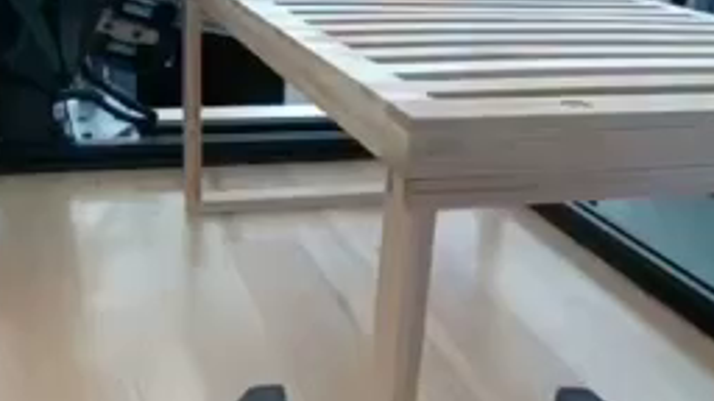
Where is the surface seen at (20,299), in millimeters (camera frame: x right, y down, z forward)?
(-187, 55, 496)

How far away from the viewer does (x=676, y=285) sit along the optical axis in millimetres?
556

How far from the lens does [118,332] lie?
0.469 meters

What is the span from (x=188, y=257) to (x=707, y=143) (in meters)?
0.356

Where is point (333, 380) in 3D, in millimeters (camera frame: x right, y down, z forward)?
(-12, 89, 441)

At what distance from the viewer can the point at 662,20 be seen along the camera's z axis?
45.7cm

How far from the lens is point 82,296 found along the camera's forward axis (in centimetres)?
50.5

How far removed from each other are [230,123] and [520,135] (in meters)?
0.539

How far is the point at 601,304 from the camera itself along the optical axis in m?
0.549

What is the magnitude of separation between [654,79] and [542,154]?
7.9 cm

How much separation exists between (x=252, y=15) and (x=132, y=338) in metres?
0.180

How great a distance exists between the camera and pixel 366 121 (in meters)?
0.278

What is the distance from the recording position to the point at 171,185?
69.1cm

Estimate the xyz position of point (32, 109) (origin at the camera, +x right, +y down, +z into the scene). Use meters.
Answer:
(-0.249, -0.068, 0.694)

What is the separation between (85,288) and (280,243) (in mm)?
137

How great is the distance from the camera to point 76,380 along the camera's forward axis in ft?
1.383

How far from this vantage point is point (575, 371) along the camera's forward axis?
1.541 feet

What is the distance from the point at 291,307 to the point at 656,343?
0.206m
